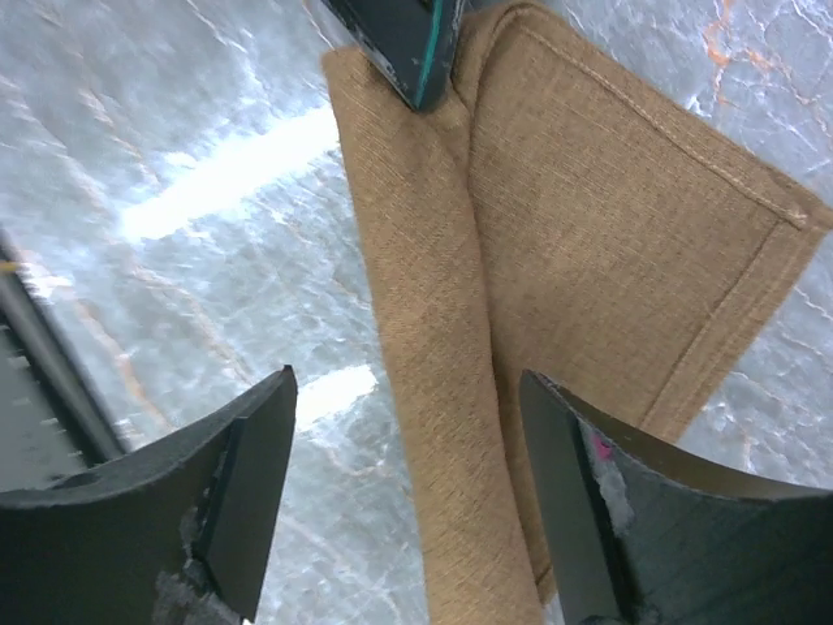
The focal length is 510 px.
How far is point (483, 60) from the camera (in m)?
0.195
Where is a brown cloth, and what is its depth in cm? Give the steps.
Location: (562, 227)
Edges: (381, 340), (809, 258)
Size in the image = √((809 - 381)² + (340 - 258)²) = 436 px
Real size ≈ 18.1 cm
Distance from the camera = focal length × real size / size in the image = 510 × 18.1 / 436 = 21.2 cm
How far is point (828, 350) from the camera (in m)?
0.217
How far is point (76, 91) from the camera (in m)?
0.205
